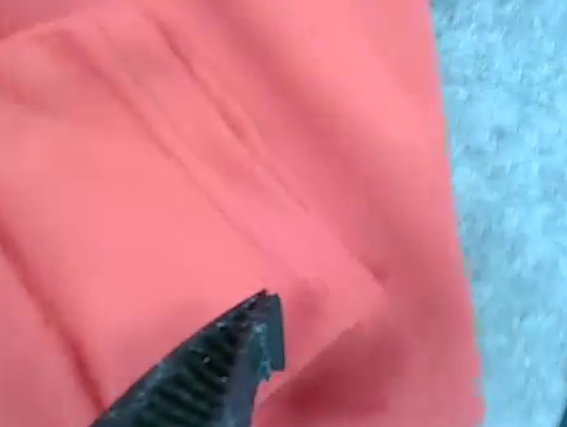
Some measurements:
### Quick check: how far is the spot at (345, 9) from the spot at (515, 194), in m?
0.083 m.

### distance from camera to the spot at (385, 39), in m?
0.158 m.

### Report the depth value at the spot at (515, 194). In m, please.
0.185 m.

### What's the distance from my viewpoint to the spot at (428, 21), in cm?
15.8 cm.

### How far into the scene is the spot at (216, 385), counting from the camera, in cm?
10.1 cm.

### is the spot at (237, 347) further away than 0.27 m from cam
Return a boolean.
False

